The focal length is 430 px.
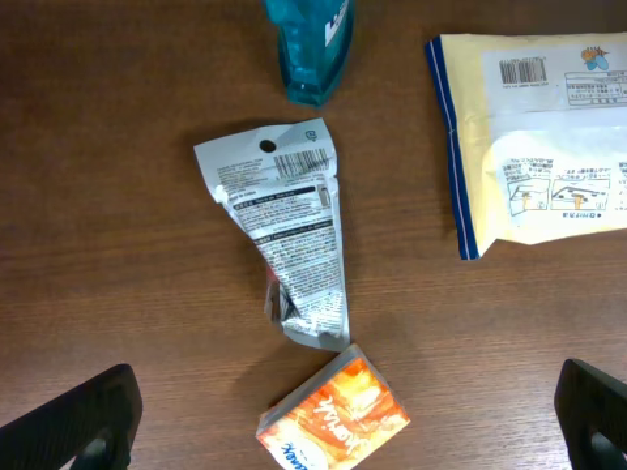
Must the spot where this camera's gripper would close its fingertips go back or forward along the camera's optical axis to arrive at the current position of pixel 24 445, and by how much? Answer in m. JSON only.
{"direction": "back", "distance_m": 0.028}

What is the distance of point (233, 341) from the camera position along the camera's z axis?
0.27 meters

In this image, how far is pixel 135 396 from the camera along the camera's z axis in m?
0.10

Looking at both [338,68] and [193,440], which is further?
[193,440]

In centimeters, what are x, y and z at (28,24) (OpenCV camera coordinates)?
(-17.0, -12.6, 26.8)

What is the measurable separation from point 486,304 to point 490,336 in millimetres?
21

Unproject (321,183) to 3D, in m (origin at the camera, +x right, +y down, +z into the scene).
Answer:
(0.005, -0.030, 0.248)

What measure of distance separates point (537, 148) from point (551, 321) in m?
0.12

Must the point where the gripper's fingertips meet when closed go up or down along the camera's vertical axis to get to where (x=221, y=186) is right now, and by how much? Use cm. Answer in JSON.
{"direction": "up", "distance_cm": 6.0}

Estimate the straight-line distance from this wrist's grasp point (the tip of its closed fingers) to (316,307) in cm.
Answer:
14.3

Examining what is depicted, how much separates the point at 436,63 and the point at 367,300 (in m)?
0.15

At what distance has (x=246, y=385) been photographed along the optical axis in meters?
0.27

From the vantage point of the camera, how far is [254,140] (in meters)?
0.25

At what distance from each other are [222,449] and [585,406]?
23.8 cm

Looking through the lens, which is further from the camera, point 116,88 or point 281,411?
point 116,88

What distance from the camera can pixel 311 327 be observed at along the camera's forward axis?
245mm

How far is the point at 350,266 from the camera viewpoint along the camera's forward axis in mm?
265

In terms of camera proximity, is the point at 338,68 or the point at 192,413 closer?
the point at 338,68

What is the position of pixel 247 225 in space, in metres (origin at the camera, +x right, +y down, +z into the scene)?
(-0.035, -0.005, 0.233)

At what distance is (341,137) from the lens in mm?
265

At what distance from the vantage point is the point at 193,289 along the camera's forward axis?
0.874 ft

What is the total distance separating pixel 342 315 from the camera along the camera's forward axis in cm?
25.7

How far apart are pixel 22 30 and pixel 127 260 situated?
0.15 metres

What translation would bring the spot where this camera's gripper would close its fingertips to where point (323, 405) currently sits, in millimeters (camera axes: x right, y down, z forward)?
(-2, 61, 140)

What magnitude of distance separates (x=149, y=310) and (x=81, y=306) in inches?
1.58
